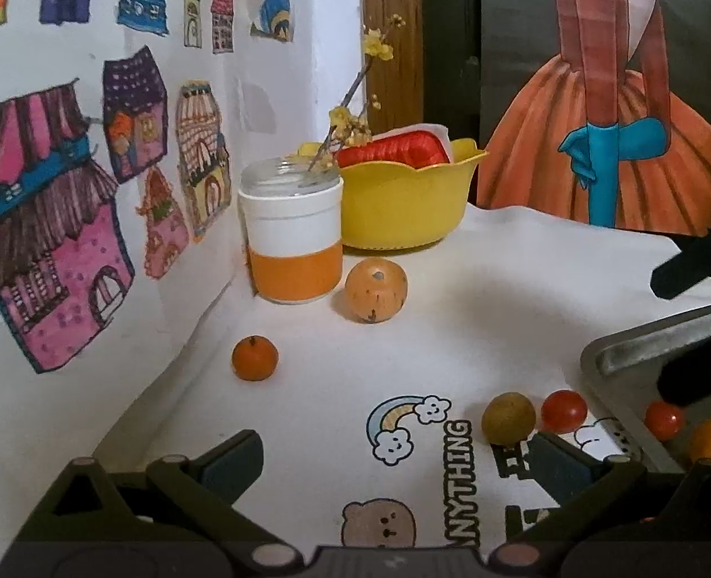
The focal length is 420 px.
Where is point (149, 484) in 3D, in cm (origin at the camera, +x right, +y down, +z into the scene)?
(-4.9, 4.3, 7.9)

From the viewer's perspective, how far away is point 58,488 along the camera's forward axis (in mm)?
65

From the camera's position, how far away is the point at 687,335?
23.8 cm

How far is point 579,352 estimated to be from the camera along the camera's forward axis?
0.833 ft

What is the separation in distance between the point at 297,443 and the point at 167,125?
189 millimetres

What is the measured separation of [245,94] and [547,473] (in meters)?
0.344

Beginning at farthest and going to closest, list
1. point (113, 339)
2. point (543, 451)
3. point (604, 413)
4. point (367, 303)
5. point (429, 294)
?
1. point (429, 294)
2. point (367, 303)
3. point (604, 413)
4. point (113, 339)
5. point (543, 451)

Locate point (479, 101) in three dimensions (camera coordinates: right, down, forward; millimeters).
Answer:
(217, -348, 683)

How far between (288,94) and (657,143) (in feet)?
2.366

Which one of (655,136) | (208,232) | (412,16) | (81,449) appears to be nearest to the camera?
(81,449)

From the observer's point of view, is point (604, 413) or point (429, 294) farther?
point (429, 294)

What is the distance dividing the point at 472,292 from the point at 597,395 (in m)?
0.153

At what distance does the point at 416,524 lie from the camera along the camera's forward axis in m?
0.155

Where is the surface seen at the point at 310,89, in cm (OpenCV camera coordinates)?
(-6.3, -26.3, 50.2)

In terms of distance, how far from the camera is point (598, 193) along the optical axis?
72.2 centimetres

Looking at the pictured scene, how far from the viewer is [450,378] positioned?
0.795 feet

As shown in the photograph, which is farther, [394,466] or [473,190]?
[473,190]

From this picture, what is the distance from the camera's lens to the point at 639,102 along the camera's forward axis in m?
0.620

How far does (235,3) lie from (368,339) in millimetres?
291

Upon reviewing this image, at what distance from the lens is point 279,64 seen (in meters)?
0.386

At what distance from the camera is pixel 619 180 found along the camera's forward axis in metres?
0.700

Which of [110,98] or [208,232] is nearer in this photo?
[110,98]

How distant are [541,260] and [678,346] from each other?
0.582ft
